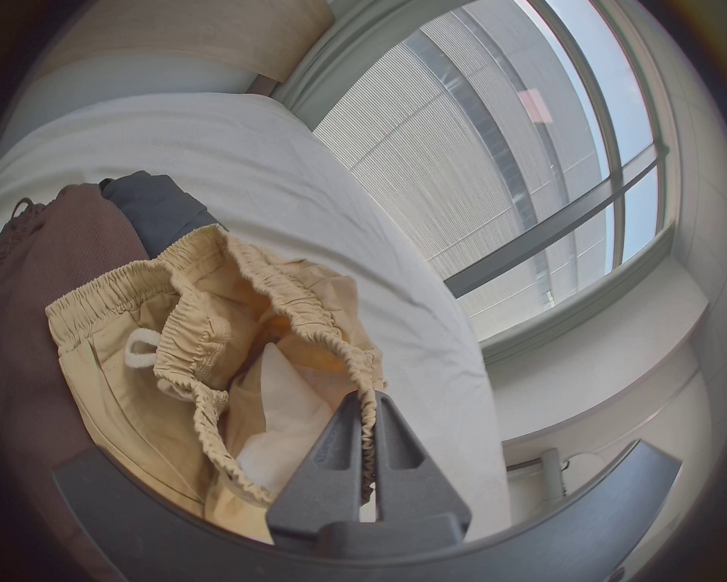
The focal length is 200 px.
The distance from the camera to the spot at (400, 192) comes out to 1.02 metres.
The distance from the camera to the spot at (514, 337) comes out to 1.40 metres.
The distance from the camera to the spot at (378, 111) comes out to 0.74 metres.
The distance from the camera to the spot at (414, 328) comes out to 0.54 metres.
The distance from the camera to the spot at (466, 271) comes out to 1.33 metres.
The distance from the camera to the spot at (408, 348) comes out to 0.46 metres.
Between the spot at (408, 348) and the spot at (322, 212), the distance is 0.39 metres.
